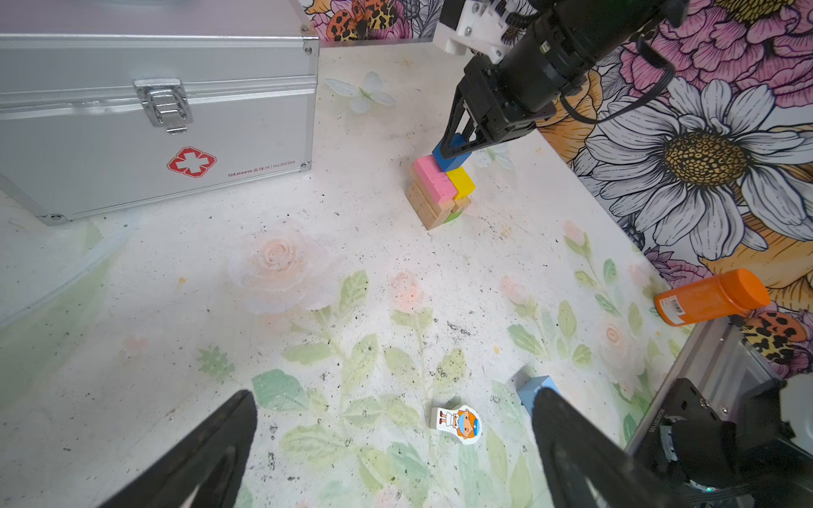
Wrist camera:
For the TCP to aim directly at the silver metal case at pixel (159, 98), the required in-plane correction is 6.9 in to the left and 3.3 in up.
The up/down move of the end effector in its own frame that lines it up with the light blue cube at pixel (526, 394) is 7.7 in down.
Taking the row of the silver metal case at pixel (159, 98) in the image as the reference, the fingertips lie below it.
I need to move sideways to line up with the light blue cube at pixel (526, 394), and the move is 5.8 in to the right.
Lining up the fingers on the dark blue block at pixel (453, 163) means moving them 2.9 in to the right and 0.6 in up.
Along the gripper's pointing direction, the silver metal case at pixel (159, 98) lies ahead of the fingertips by 7.0 in.
